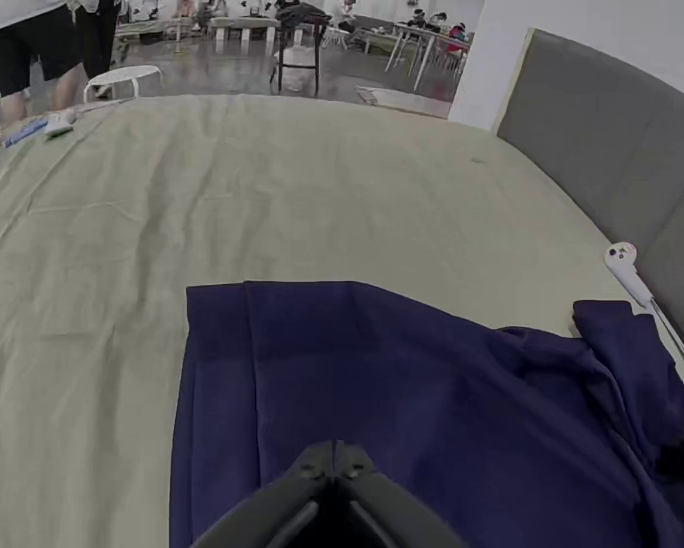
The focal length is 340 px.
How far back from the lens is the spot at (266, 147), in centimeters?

54.7 centimeters

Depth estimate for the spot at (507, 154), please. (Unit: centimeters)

83.2 centimeters

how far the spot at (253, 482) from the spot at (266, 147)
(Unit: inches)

19.9 inches

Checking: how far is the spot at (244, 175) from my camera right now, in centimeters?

46.2 centimeters

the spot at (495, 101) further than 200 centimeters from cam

no

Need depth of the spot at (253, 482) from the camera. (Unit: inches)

7.4 inches

